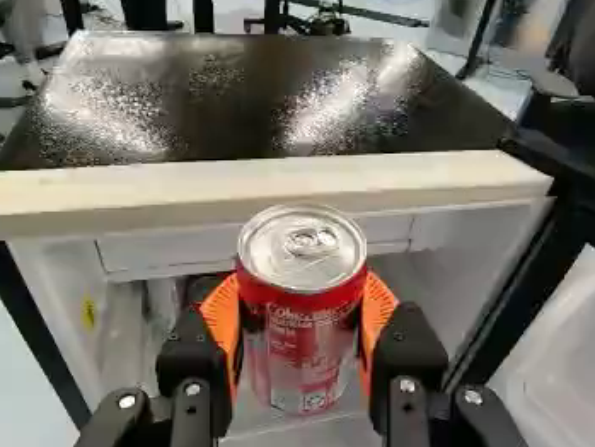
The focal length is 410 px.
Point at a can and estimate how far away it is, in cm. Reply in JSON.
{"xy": [302, 342], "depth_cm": 18.1}
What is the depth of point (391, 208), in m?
0.311
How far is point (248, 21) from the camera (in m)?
3.542
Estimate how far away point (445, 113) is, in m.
0.422
